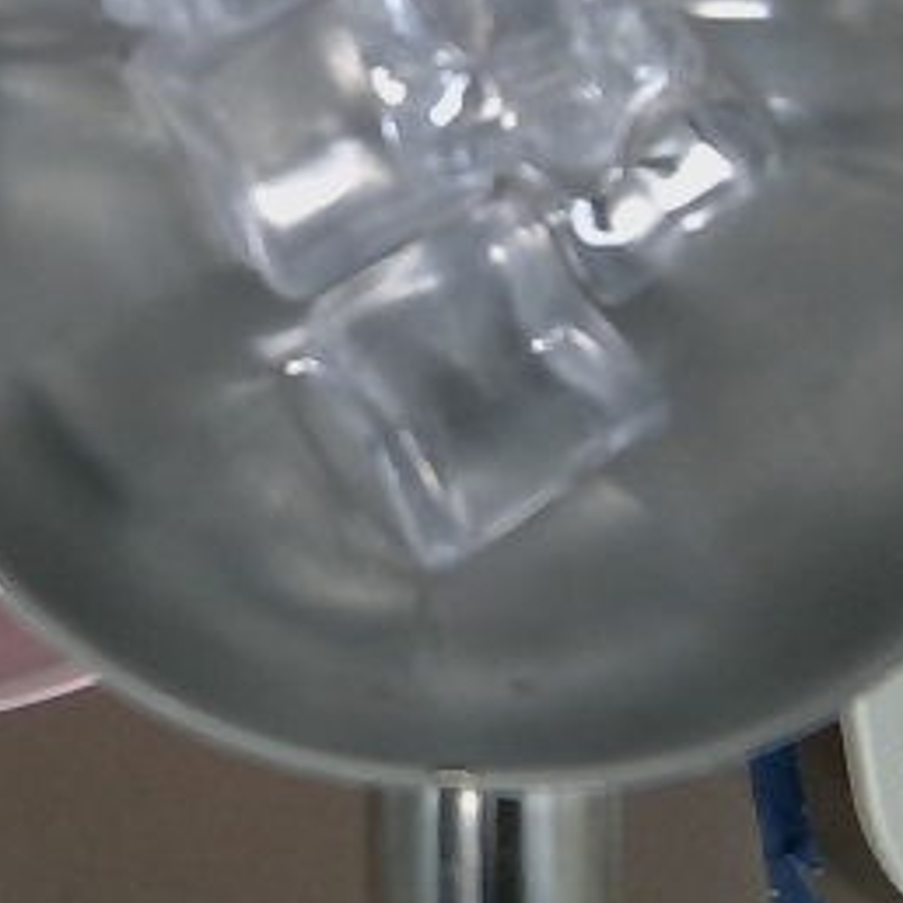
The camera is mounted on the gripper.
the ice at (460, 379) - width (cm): 3
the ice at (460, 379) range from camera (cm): 13
